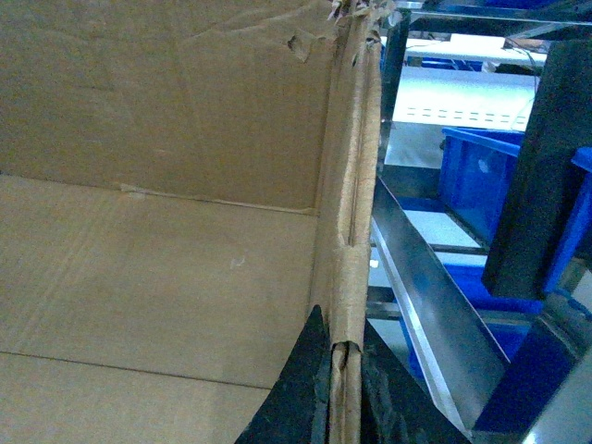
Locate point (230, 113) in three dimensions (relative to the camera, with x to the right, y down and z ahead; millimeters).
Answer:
(-44, -72, 230)

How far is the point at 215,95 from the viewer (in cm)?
22.0

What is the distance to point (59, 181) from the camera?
32.2cm

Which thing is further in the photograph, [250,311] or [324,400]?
[250,311]

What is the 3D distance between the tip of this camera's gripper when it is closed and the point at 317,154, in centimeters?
16.4

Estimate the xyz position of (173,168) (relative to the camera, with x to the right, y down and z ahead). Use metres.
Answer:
(-0.101, -0.047, 0.290)

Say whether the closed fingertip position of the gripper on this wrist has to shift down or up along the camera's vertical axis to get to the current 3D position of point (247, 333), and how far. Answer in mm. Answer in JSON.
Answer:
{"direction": "down", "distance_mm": 50}

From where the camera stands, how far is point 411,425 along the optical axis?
61 millimetres

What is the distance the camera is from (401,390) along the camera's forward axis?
2.64 inches

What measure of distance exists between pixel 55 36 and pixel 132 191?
0.455 ft

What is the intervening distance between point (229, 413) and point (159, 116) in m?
0.193

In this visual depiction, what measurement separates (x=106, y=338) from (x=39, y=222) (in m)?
0.123

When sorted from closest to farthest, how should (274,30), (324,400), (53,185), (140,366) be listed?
1. (324,400)
2. (274,30)
3. (140,366)
4. (53,185)

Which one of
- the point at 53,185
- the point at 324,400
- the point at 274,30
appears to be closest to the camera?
the point at 324,400

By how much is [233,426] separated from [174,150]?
19.1 centimetres

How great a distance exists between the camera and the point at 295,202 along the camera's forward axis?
301mm

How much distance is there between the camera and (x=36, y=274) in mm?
275

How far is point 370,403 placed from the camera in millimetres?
67

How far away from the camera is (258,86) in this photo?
210mm

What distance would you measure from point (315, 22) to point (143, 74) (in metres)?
0.106

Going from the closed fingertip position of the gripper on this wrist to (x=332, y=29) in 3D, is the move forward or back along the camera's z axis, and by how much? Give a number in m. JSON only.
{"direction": "forward", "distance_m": 0.066}

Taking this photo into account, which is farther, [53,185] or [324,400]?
[53,185]

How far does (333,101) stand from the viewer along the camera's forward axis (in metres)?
0.199

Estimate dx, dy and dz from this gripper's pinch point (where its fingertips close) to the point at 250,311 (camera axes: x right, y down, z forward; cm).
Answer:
(-4.6, 3.6, 16.4)

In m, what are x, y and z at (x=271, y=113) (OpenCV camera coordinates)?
(-0.018, -0.070, 0.225)

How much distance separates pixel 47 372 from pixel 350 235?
0.803 ft

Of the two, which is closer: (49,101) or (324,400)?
(324,400)
